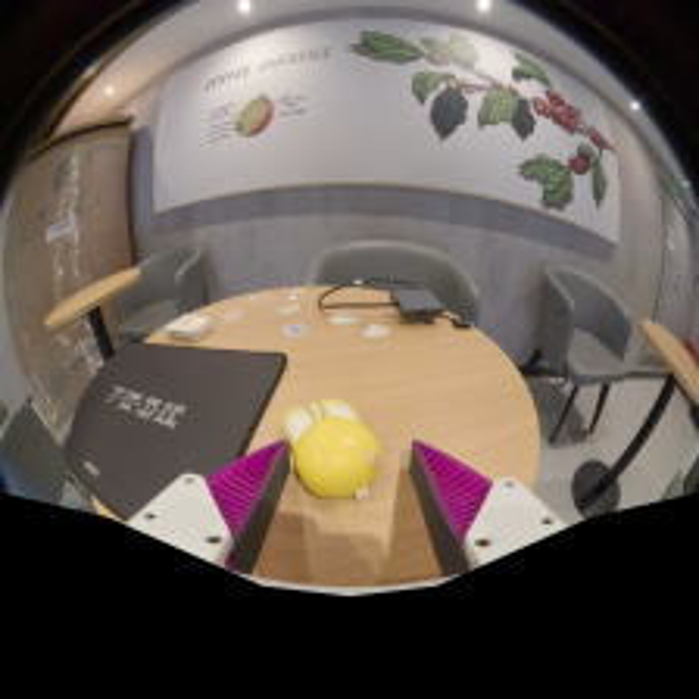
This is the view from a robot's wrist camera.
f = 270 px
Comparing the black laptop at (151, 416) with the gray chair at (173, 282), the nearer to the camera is the black laptop.
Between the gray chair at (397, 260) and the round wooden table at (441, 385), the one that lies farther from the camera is the gray chair.
